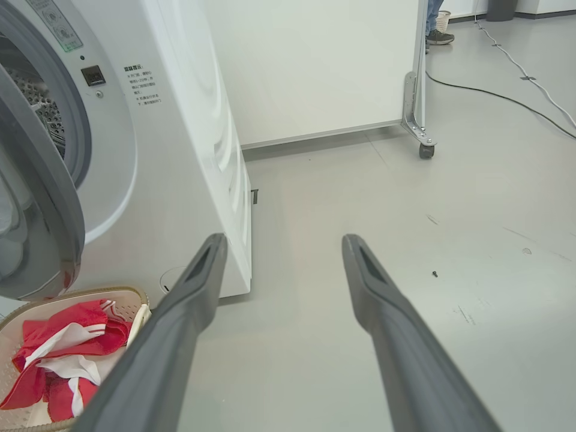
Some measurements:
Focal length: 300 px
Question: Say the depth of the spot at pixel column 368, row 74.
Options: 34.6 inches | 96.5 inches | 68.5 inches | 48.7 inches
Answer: 34.6 inches

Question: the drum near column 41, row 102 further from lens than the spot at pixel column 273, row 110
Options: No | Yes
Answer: No

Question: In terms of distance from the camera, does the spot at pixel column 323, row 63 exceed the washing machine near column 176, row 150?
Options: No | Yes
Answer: Yes

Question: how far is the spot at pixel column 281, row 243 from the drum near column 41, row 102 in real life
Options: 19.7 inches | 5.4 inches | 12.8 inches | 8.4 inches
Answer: 19.7 inches

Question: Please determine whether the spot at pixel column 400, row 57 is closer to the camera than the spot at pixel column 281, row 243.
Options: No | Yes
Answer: No

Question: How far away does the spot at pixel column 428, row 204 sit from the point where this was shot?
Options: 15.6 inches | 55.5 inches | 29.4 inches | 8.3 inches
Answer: 29.4 inches

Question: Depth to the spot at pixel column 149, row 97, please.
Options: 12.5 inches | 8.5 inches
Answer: 12.5 inches

